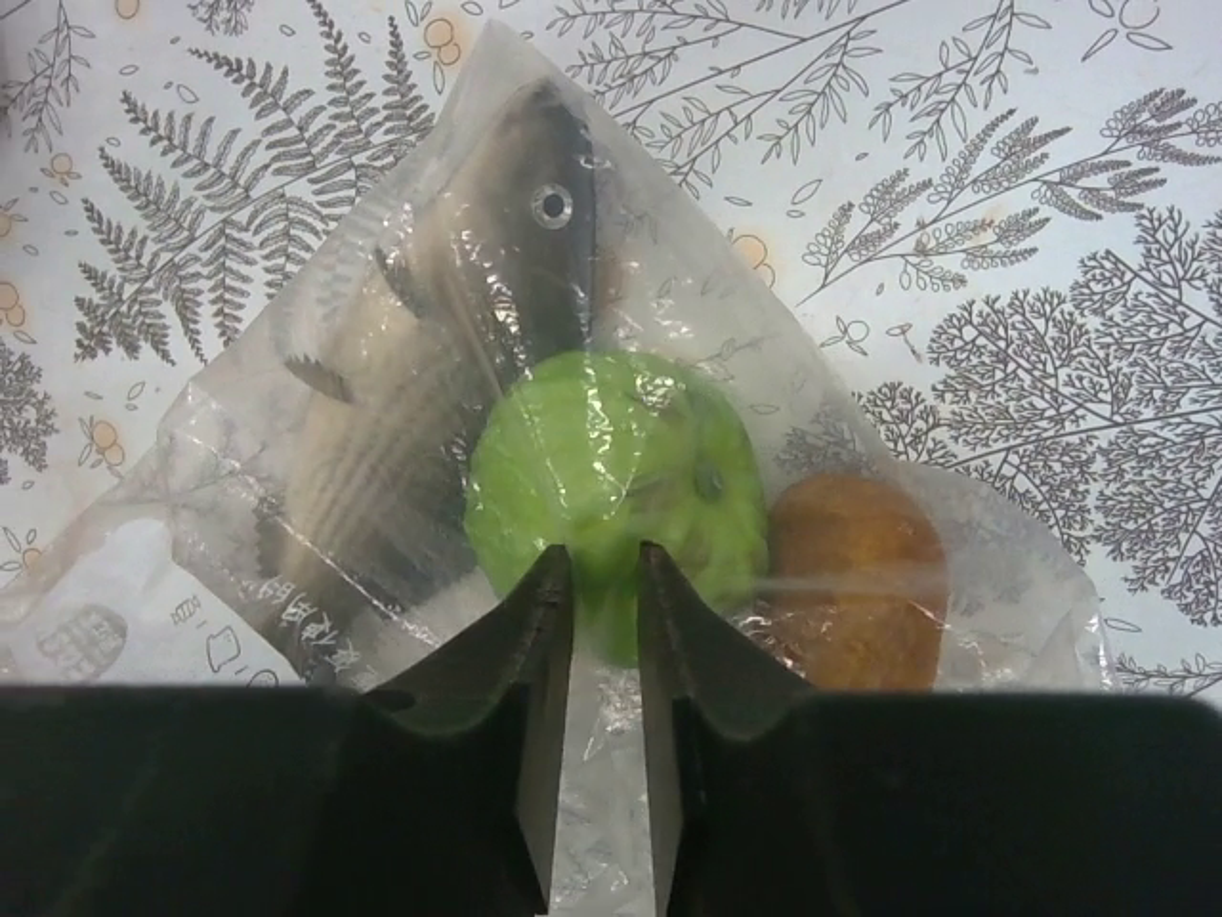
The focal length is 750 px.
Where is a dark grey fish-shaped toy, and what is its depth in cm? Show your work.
Position in the image: (485, 291)
Edges: (309, 601), (566, 104)
Span in the image = sqrt((566 - 309)^2 + (601 - 104)^2) = 560 px
Real span: about 15.1 cm
Distance from the camera = focal length * real span / span in the image = 750 * 15.1 / 560 = 20.2 cm
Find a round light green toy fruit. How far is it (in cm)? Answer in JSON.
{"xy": [608, 453], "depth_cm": 16.2}
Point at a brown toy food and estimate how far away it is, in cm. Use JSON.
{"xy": [854, 621], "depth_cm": 17.1}
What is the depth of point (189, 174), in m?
0.24
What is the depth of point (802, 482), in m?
0.20
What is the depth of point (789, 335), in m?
0.21
